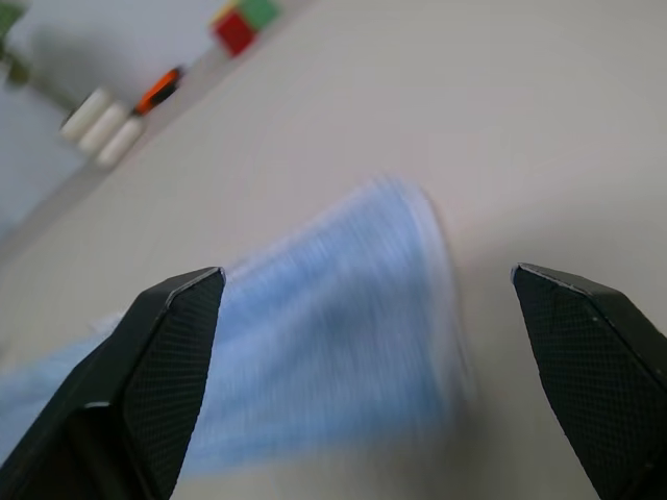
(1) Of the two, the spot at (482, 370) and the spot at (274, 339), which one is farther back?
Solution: The spot at (274, 339).
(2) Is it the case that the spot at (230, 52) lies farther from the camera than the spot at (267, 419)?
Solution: Yes.
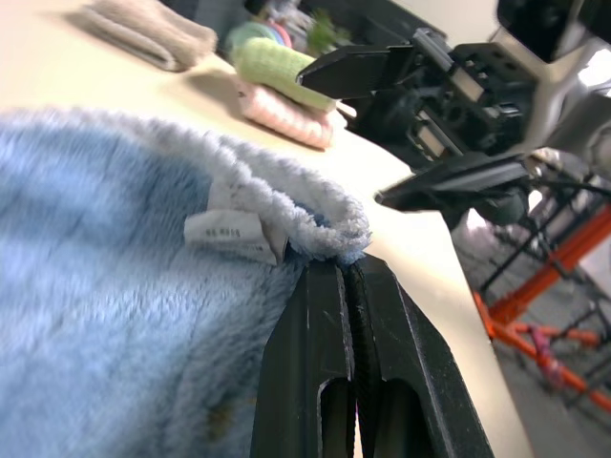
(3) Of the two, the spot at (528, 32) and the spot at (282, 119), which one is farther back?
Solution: The spot at (282, 119).
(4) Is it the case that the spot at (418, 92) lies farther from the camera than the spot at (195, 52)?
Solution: No.
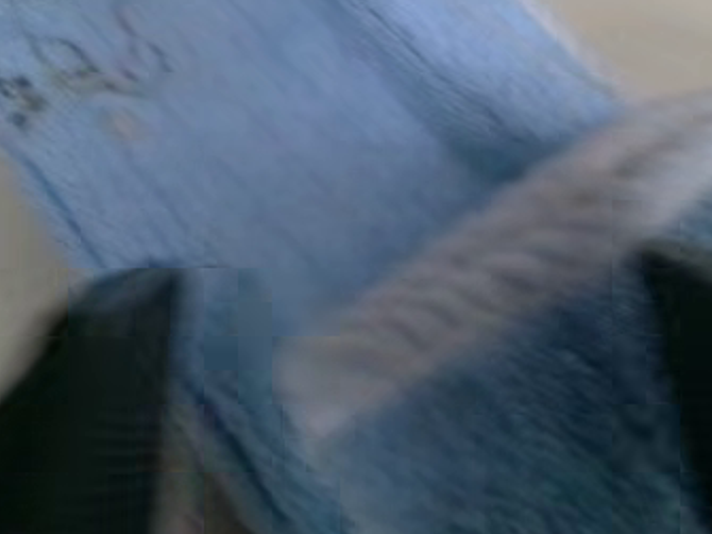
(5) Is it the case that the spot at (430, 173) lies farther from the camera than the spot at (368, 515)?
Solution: Yes.
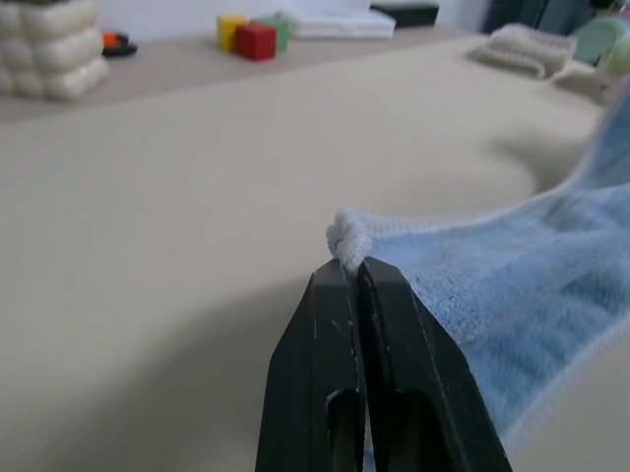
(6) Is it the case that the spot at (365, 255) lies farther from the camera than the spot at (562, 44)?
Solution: No.
